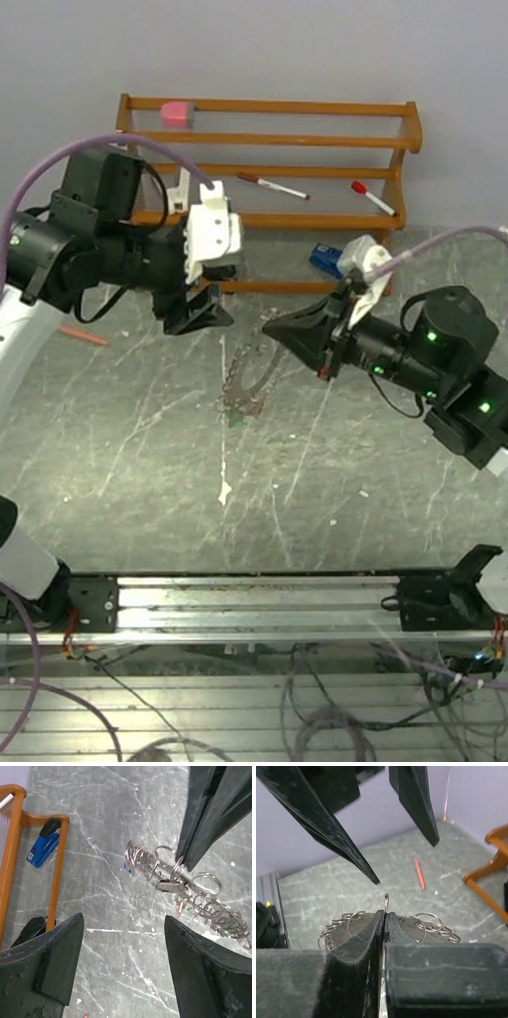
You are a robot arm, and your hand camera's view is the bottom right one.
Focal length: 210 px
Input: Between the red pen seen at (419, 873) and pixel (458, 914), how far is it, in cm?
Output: ~18.6 cm
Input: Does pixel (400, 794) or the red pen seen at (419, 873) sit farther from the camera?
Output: The red pen seen at (419, 873) is the more distant one.
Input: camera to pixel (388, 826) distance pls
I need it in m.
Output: That's 0.819 m.
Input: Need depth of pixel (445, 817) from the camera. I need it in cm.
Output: 90.5 cm or so.
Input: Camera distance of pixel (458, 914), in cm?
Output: 55.8 cm.
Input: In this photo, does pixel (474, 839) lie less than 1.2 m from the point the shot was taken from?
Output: yes
